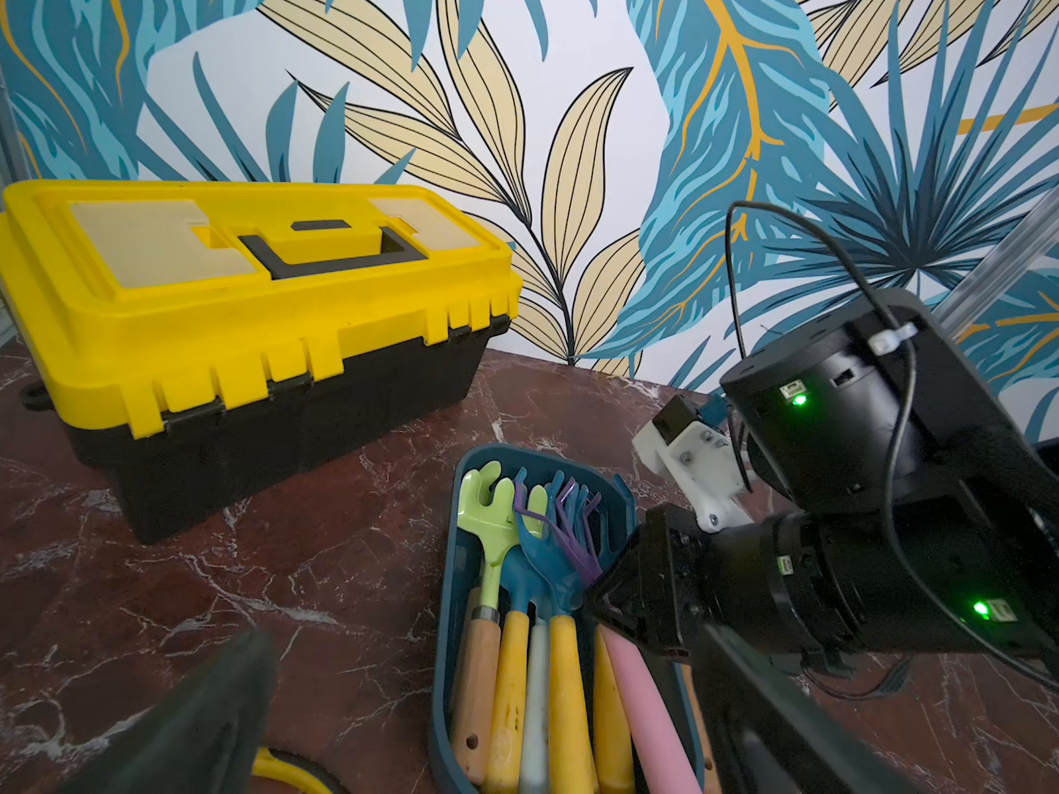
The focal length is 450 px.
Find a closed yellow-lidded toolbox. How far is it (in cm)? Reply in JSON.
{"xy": [231, 303], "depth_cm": 24.3}
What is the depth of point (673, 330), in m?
0.661
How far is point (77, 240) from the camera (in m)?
0.243
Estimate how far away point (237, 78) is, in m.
0.427
